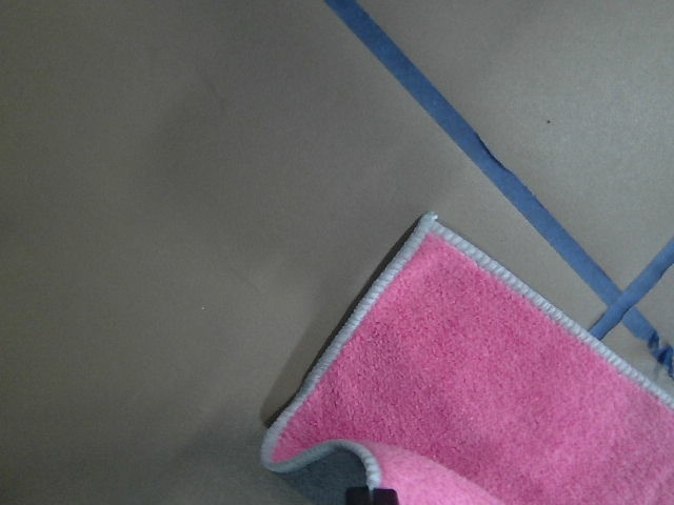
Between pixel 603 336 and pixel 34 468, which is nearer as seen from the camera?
pixel 34 468

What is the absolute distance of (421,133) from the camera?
0.221 metres

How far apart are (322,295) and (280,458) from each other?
7.9 cm

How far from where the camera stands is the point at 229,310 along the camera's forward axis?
0.219 m

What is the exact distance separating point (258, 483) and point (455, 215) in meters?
0.155

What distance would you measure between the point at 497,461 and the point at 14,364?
8.89 inches

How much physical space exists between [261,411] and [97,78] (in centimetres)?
16.1

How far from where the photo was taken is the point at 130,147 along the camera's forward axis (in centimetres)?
20.7

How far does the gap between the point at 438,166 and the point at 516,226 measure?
47 mm

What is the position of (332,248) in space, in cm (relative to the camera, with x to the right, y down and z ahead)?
(-0.2, -0.3, 22.1)

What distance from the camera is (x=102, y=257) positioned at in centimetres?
21.0

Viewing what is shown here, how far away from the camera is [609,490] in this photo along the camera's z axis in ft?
0.825

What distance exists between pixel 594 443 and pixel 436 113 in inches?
7.18

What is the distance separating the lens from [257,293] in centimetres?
22.0

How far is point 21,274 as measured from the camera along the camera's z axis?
0.678 ft

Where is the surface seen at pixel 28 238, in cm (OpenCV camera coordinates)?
(-13.0, -0.7, 20.5)

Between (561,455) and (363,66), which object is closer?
(363,66)

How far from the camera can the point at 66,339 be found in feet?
0.695

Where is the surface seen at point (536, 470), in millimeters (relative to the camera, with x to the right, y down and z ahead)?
(99, 107, 243)

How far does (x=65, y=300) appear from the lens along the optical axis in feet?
0.689

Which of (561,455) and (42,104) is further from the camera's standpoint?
(561,455)
